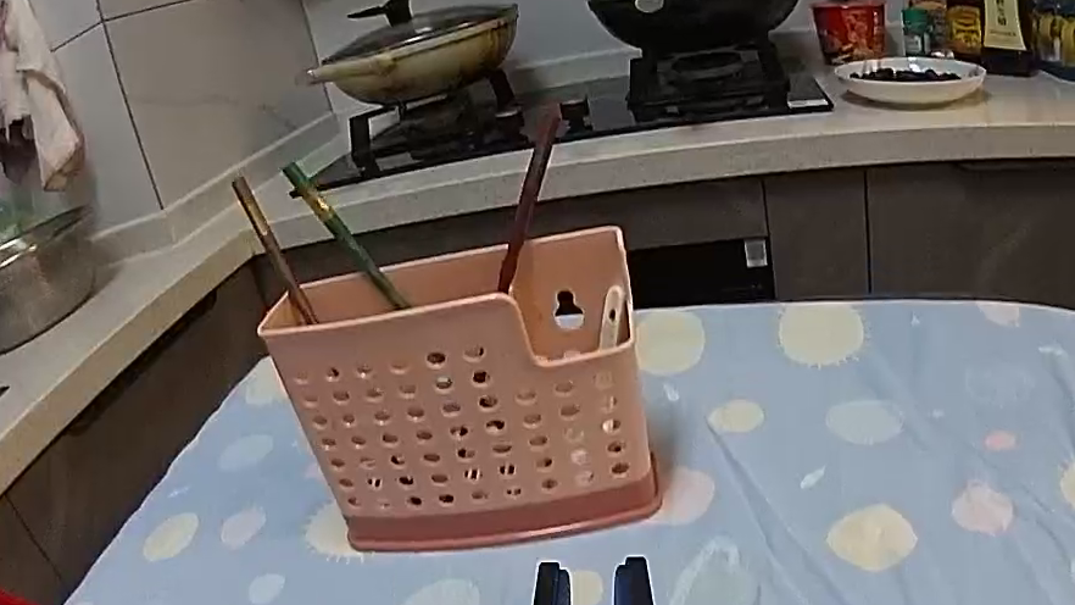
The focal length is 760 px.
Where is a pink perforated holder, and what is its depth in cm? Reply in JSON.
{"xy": [464, 421], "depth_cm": 37.0}
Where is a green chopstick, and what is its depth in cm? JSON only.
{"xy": [316, 200], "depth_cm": 37.1}
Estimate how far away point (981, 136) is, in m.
0.73
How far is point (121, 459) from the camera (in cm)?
70.6
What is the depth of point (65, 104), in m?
0.83
